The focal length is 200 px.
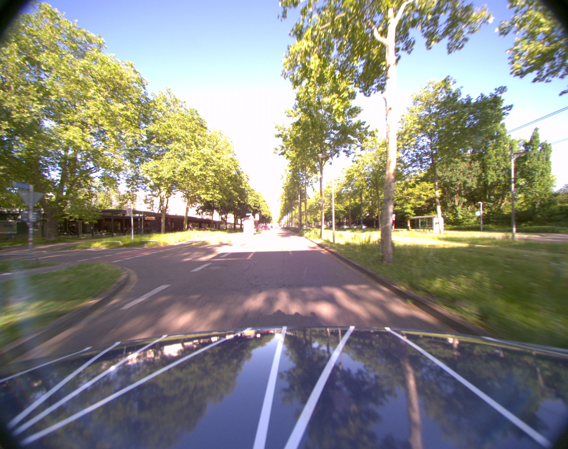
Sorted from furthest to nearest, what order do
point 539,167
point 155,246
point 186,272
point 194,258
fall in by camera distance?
point 539,167
point 155,246
point 194,258
point 186,272

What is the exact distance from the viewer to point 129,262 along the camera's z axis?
964cm

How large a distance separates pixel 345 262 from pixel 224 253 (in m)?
7.38

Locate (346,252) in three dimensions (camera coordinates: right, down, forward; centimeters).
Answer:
(316, 129, 1024)

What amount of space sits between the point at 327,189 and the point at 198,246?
42.2 m

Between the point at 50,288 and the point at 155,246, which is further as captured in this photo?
the point at 155,246

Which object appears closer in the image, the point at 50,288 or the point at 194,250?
the point at 50,288

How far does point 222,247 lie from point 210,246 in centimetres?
181

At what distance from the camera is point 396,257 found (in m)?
6.84

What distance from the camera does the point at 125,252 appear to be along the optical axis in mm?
13730

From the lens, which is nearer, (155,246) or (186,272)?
(186,272)

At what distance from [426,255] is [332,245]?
218 inches

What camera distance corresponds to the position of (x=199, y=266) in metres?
8.38

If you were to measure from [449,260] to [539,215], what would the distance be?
37.0m

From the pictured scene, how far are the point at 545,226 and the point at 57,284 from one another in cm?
4490

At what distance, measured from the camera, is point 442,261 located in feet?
20.4

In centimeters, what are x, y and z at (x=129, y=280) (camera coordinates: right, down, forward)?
(-501, 174, 642)

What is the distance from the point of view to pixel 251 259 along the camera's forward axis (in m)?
9.67

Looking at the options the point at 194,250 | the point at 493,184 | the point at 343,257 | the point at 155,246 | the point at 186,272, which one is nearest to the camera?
the point at 186,272

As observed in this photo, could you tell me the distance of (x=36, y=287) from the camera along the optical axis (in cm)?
548

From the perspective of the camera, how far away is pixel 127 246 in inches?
644

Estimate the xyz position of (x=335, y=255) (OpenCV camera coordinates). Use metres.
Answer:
(2.42, 1.36, 9.51)

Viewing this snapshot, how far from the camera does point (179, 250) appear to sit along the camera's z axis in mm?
13651
